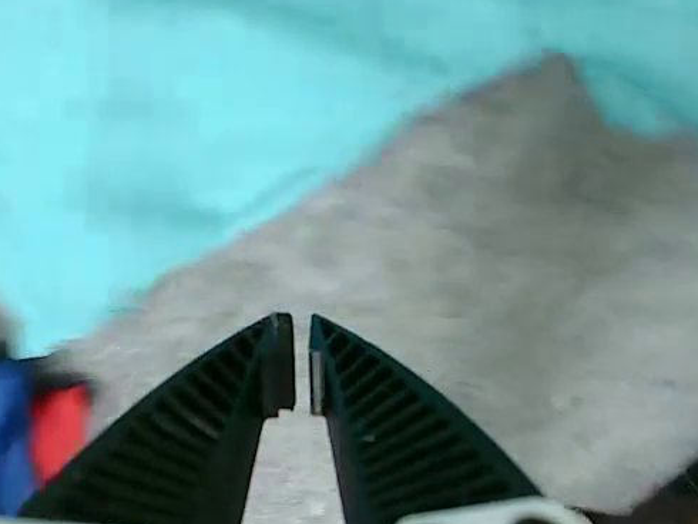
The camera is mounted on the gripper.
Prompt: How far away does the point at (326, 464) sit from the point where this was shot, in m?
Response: Approximately 0.274 m.

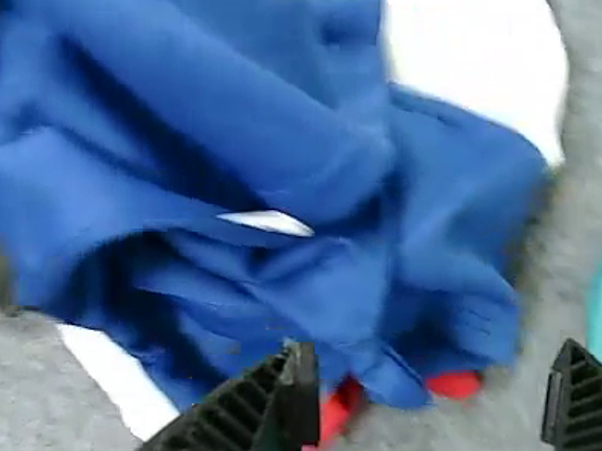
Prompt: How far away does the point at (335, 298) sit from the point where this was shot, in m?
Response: Approximately 0.241 m.

